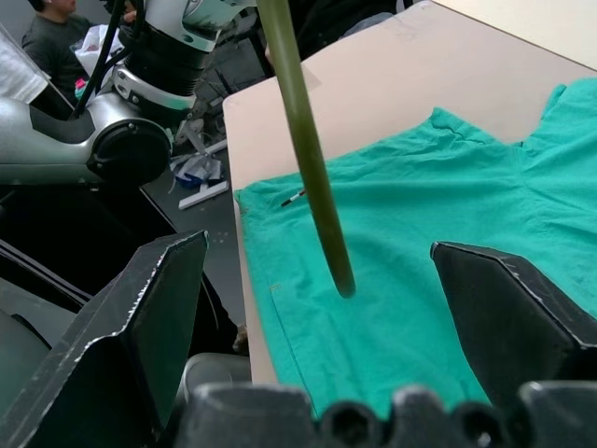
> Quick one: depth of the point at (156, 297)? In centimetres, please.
6.5
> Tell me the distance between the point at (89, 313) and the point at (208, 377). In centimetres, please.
42.7
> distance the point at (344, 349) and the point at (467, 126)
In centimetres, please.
24.5
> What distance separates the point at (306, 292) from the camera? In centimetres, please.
29.7
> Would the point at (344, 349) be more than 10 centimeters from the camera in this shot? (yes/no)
Yes
